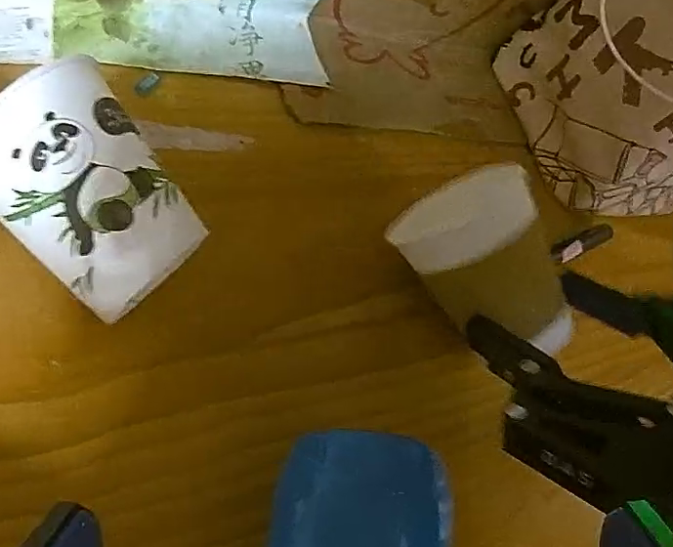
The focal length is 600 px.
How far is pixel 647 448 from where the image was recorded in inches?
6.71

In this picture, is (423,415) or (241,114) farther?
(241,114)

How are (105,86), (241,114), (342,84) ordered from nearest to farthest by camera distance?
(105,86) → (241,114) → (342,84)

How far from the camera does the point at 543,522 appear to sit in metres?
0.28

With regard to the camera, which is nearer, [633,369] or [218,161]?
[218,161]

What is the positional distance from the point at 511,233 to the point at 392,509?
0.13m

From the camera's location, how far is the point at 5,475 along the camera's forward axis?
0.18 metres

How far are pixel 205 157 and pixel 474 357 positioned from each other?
0.17 meters

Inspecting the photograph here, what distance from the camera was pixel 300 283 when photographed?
0.28 meters

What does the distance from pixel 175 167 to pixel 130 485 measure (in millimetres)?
145

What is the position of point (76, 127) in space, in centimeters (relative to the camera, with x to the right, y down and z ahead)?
(-8.7, -5.1, 18.6)

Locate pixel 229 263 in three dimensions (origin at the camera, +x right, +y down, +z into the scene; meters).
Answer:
(-0.048, -0.005, 0.264)

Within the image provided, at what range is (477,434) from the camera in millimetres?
286

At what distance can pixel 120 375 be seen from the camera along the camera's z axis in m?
0.22

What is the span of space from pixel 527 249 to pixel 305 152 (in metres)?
0.13

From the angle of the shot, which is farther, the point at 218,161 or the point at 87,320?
the point at 218,161

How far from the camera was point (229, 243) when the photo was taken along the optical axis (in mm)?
269

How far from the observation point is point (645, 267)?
1.396 feet

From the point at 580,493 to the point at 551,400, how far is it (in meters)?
0.04

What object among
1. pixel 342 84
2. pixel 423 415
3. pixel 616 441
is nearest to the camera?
pixel 616 441

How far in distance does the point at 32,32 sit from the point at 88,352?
17.4 cm

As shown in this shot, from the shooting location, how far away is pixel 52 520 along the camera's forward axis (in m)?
0.09

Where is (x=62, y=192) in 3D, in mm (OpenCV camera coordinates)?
(-90, -28, 184)
